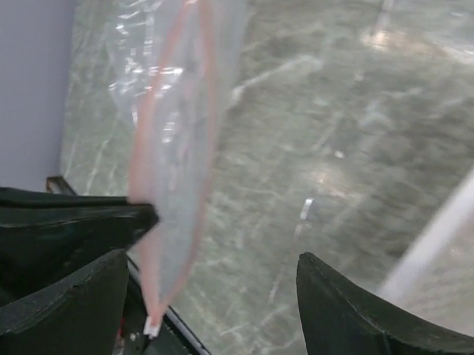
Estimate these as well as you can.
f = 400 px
The off-center distance of the basket at column 469, row 275 from the gripper centerline is 13.0 centimeters right.
The basket at column 469, row 275 lies ahead of the gripper tips, along the gripper axis, by 2.4 centimeters.
